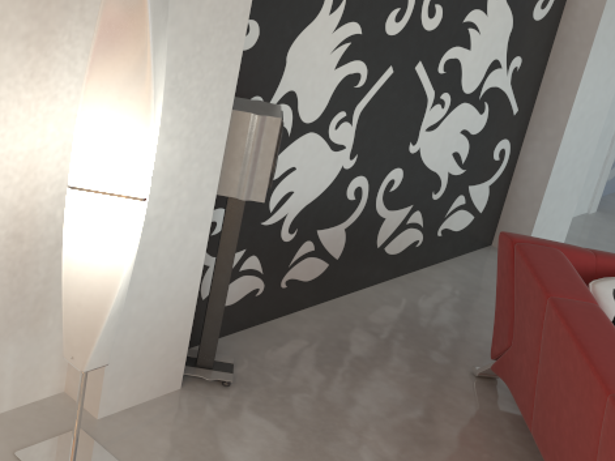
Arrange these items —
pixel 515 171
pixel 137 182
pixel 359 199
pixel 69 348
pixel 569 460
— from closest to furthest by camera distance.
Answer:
pixel 137 182 < pixel 69 348 < pixel 569 460 < pixel 359 199 < pixel 515 171

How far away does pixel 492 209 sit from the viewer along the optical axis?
6.05 metres

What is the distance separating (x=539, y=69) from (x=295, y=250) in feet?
5.62

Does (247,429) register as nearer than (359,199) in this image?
Yes

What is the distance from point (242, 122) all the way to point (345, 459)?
1.27 metres

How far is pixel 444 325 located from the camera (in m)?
5.28

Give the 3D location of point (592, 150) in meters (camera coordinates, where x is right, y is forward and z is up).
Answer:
(1.48, 6.14, 0.41)

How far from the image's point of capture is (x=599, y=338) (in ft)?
12.5

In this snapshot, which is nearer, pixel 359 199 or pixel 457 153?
pixel 359 199

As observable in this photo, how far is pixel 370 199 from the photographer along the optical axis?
515 centimetres

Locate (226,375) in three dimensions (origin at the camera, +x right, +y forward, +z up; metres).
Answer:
(-0.31, 4.45, -0.56)

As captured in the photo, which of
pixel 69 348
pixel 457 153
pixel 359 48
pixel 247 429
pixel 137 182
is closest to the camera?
pixel 137 182

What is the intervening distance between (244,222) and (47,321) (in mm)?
944

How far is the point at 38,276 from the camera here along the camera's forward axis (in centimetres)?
385

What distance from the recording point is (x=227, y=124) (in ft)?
12.9

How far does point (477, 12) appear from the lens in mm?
5141

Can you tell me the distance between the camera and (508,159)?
19.5ft

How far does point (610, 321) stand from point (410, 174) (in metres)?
1.56

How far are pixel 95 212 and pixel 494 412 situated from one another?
208 cm

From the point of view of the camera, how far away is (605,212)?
7.01 metres

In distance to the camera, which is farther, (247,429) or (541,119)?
(541,119)

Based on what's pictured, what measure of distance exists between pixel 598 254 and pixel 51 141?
7.09 ft

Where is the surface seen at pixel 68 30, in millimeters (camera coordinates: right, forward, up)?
(-729, 3509, 609)
